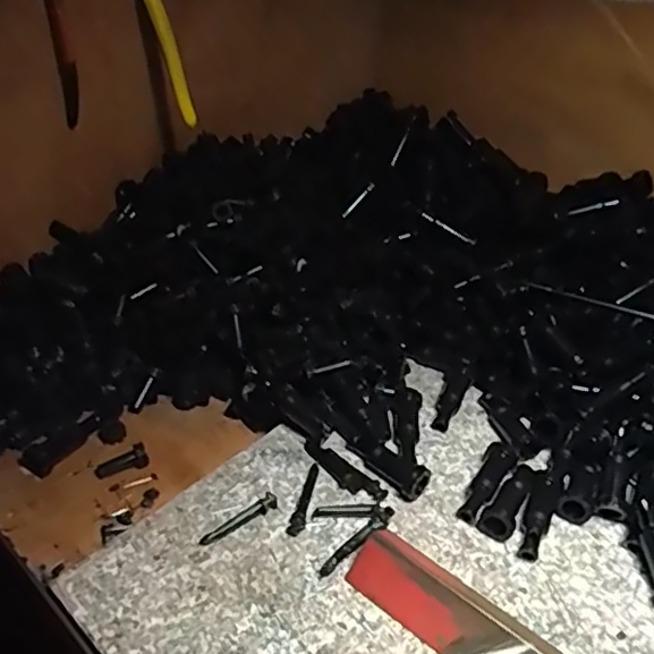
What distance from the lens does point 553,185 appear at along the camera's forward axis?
72.9 cm

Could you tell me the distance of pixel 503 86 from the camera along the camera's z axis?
0.74m

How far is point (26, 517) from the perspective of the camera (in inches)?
18.76

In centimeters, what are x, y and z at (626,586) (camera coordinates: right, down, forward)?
(19.7, 17.1, 44.4)

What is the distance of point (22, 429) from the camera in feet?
1.74

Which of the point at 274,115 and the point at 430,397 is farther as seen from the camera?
the point at 274,115

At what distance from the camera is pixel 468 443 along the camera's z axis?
537mm

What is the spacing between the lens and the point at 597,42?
0.67 meters

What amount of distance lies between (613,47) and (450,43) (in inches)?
6.92

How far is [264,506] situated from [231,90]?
1.471ft

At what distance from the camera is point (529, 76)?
2.369 feet

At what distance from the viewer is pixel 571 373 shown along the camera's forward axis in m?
0.56

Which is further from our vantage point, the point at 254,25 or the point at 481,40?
the point at 481,40

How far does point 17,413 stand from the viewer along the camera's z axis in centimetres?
53.9

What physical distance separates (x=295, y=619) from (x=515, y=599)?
0.466ft

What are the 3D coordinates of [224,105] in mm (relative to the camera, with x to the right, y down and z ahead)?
(-110, -237, 723)

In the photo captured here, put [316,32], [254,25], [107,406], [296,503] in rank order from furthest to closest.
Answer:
[316,32] > [254,25] > [107,406] > [296,503]

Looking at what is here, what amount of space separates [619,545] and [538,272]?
0.878ft

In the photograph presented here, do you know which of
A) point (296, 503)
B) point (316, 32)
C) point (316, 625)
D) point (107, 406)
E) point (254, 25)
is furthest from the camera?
point (316, 32)

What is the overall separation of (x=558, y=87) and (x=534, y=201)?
129 mm

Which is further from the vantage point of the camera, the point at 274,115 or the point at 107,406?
the point at 274,115

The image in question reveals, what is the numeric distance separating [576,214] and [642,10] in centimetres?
19.5

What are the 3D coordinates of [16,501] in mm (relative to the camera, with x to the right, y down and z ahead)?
(-226, 127, 485)
